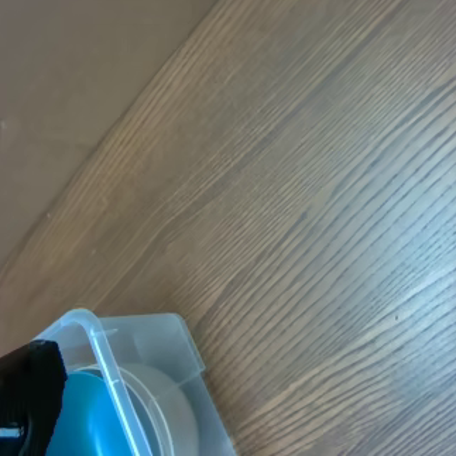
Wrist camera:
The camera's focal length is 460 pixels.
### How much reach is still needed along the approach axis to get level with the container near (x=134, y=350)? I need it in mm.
281 millimetres

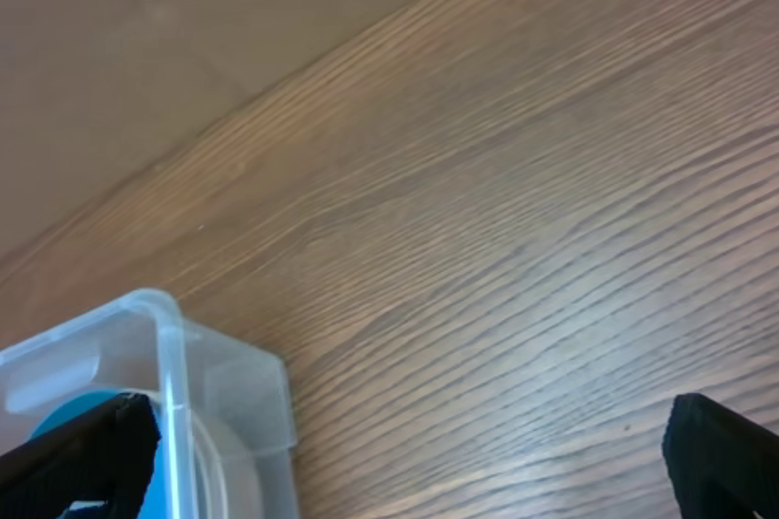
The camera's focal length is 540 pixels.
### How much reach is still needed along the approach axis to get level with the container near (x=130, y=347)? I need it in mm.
210 millimetres

